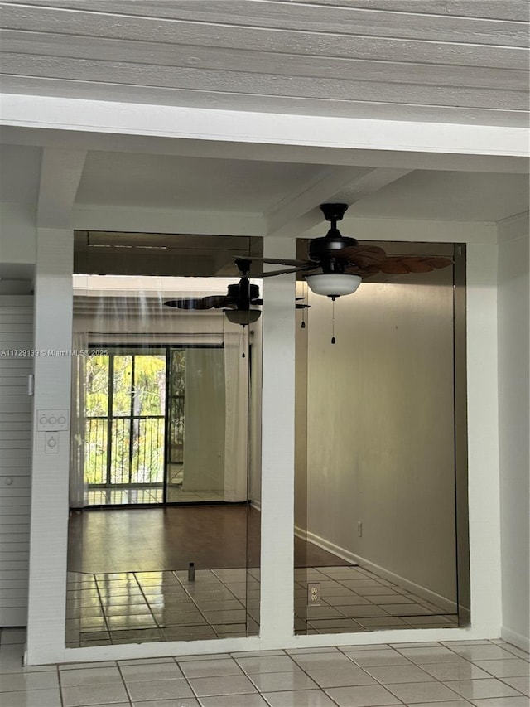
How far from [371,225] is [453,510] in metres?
1.85

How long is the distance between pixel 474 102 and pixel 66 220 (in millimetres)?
2512

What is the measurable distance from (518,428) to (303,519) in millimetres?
1401

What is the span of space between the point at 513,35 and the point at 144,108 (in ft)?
3.81

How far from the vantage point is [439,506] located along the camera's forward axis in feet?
16.9

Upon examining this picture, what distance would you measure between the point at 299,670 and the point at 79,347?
2.15 meters

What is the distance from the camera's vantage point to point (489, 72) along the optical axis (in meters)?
2.31

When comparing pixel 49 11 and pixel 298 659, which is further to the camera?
pixel 298 659

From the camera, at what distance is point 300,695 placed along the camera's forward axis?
3928mm

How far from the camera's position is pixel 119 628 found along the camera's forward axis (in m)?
4.58

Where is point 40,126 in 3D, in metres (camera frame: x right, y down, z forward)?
(-0.70, -0.71, 2.53)

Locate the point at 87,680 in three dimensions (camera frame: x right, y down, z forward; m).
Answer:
(-0.91, 1.67, 4.12)

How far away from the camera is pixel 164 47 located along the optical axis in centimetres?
213

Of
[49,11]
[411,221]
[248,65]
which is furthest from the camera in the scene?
[411,221]

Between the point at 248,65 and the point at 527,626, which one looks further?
the point at 527,626

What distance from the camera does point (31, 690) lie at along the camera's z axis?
3963mm

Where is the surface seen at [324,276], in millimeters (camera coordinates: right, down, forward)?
(293, -381, 3996)

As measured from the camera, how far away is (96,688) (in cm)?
401

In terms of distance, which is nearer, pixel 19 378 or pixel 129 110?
pixel 129 110

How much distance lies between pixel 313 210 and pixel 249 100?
5.44 ft

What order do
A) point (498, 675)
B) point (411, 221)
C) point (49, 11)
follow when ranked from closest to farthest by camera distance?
1. point (49, 11)
2. point (498, 675)
3. point (411, 221)

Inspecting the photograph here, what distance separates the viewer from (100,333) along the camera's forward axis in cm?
469

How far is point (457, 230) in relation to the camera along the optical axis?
5.08 metres
